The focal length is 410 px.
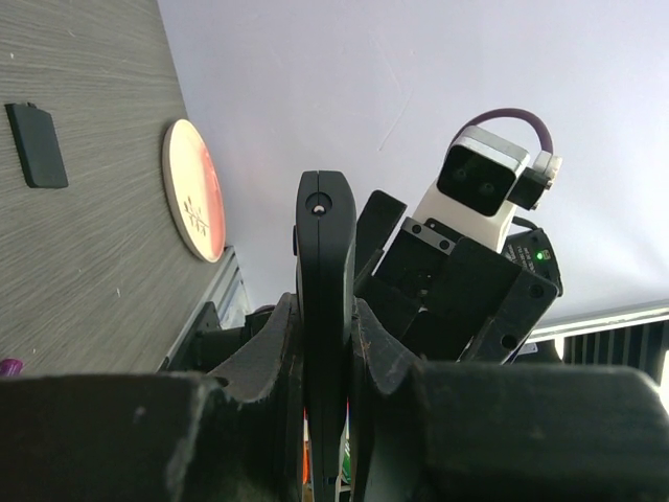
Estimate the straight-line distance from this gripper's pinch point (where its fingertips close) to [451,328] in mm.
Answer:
120

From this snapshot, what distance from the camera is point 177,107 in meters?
0.607

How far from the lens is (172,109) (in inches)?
23.00

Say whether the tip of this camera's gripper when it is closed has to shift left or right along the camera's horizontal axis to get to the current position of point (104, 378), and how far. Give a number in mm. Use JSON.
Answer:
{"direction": "left", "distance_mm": 16}

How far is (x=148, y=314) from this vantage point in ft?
1.366

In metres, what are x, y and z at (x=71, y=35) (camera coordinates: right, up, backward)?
(-0.233, 0.193, -0.359)

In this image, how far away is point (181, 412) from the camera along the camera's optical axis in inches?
1.26

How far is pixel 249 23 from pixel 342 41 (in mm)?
149

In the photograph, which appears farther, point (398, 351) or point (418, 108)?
point (418, 108)

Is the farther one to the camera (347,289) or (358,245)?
(358,245)

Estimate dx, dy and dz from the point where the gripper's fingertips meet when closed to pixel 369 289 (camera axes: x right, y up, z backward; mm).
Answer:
(24, -3, -100)

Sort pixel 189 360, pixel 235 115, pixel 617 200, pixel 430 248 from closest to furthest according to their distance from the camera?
pixel 430 248 < pixel 189 360 < pixel 235 115 < pixel 617 200

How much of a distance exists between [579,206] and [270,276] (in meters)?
0.617

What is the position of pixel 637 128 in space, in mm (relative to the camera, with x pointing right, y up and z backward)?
(549, 228, -738)

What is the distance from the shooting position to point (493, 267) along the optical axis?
23.3cm

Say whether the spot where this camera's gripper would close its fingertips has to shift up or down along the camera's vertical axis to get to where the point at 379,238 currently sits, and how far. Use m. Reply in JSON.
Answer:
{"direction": "up", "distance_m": 0.027}

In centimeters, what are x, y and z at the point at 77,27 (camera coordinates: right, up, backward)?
(-23.5, 20.6, -37.0)

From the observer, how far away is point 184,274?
1.732 ft

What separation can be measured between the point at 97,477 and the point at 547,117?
33.06 inches

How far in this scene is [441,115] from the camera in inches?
28.11

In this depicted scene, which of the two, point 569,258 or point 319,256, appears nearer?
point 319,256

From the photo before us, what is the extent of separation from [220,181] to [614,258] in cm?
79.8

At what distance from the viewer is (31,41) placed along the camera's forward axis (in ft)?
1.001

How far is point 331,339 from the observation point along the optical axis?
9.5 cm

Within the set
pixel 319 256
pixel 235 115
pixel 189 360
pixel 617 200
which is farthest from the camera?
pixel 617 200

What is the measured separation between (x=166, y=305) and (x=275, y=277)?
35.4 cm

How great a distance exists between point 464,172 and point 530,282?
0.241 feet
